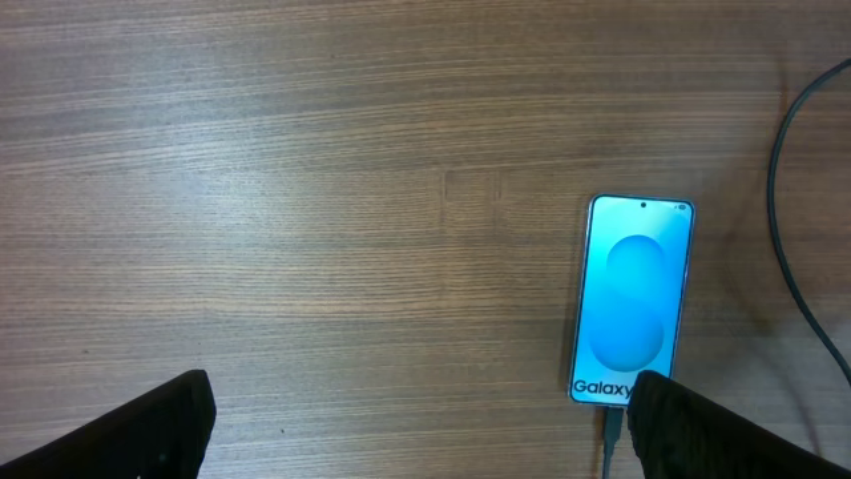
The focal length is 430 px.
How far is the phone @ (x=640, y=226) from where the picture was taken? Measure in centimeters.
28.6 centimeters
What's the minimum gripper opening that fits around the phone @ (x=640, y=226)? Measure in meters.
0.070 meters
